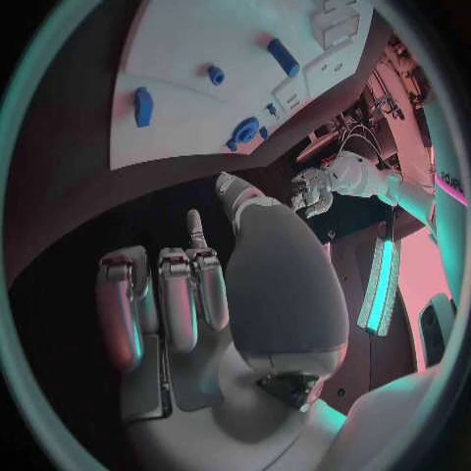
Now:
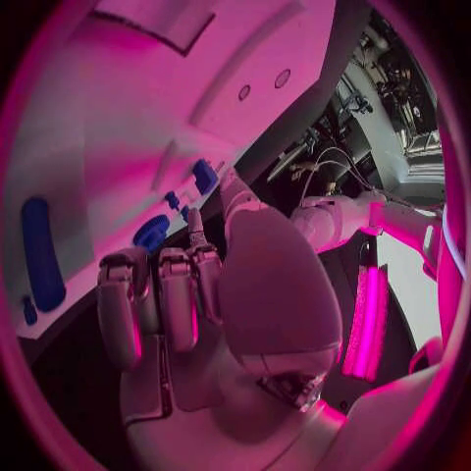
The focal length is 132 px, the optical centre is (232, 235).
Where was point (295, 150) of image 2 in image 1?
[327, 136]
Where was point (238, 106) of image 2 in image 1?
[318, 73]
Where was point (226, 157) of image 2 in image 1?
[299, 101]
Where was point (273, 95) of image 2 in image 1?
[330, 75]
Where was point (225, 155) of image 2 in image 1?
[299, 99]
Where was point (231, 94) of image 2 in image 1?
[319, 67]
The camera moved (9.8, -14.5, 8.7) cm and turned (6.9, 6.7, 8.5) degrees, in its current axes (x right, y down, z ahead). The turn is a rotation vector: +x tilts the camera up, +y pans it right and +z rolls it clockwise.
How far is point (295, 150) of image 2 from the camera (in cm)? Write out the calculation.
Match in image 1: (327, 136)
Lens distortion: too large to triangulate
Depth ~ 125.6 cm
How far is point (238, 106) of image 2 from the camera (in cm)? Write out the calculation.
Match in image 1: (318, 73)
Lens distortion: too large to triangulate
Depth ~ 9.7 cm
